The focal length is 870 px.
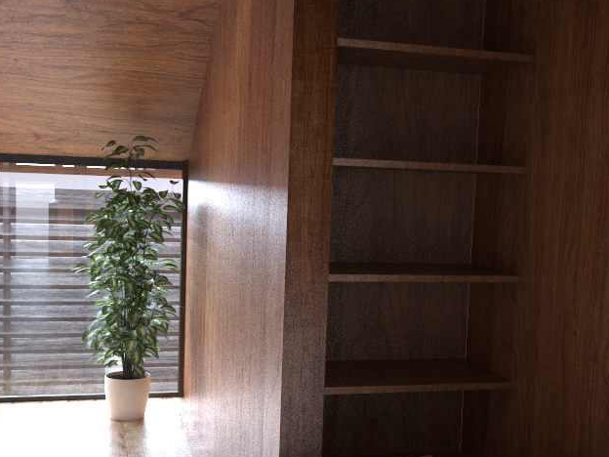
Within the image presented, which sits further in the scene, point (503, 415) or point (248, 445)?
point (248, 445)

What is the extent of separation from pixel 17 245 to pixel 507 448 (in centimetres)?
358

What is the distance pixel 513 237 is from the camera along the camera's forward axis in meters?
3.05

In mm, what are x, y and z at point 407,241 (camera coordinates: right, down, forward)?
(398, 51, 3328)

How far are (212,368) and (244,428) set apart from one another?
0.98m

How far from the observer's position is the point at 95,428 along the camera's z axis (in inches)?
196

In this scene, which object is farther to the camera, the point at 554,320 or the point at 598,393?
the point at 554,320

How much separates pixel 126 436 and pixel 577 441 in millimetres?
2935

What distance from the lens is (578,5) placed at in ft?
8.80

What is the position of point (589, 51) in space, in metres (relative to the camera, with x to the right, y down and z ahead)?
(0.86, -0.54, 2.61)

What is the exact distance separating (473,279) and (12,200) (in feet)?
11.4

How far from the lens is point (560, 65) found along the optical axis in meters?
2.77

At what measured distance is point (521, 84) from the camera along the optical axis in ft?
9.93

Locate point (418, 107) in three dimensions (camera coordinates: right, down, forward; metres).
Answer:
(0.43, -0.46, 3.30)

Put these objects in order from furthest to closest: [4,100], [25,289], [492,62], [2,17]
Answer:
[25,289]
[4,100]
[2,17]
[492,62]

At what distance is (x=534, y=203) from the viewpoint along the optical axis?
2912mm

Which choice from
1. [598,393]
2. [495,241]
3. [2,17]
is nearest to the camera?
[598,393]

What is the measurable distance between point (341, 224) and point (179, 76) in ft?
6.59

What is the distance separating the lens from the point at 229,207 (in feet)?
12.9

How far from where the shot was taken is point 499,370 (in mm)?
3125

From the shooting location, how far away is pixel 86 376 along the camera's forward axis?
5627 millimetres

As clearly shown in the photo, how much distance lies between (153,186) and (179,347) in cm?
107

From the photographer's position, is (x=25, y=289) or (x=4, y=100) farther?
(x=25, y=289)
